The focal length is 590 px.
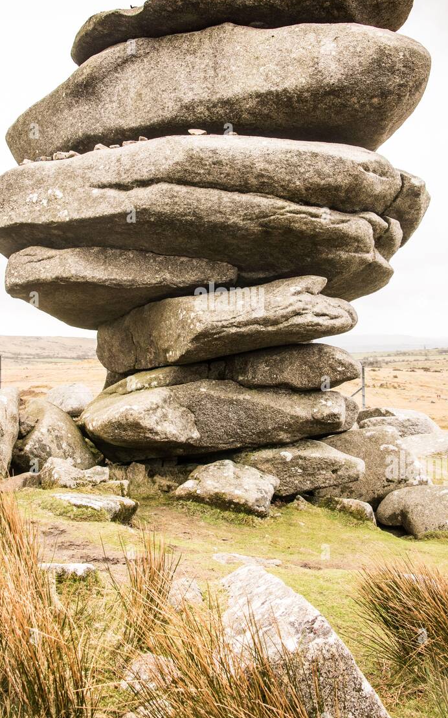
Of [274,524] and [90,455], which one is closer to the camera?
[274,524]

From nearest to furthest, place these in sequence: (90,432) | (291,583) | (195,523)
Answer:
(291,583) → (195,523) → (90,432)

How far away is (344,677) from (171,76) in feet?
39.7

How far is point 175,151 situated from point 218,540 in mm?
7229

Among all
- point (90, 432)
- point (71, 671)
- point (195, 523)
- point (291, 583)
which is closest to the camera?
point (71, 671)

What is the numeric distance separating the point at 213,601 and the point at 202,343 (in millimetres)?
7181

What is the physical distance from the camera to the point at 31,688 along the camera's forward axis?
11.9ft

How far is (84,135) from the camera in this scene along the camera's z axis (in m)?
13.4

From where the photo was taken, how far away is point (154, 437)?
40.5 ft

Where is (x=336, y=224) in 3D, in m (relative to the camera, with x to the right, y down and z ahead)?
(2.33, -2.80, 12.16)

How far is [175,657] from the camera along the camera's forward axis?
152 inches

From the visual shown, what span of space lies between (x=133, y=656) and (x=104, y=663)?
0.93 ft

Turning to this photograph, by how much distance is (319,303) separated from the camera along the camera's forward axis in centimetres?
1238

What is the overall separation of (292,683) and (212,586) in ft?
8.95

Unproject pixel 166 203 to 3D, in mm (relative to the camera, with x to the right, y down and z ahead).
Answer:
(-1111, -3016, 11367)

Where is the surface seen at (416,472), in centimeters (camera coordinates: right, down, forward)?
(443, 261, 1374)

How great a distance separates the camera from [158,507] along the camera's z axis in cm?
1185

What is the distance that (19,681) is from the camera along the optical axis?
143 inches

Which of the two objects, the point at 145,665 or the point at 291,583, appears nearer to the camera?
the point at 145,665

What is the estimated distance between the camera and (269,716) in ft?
11.8

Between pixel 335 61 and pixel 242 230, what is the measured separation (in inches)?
152

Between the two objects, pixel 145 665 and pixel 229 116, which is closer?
pixel 145 665

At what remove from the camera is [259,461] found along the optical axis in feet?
42.4
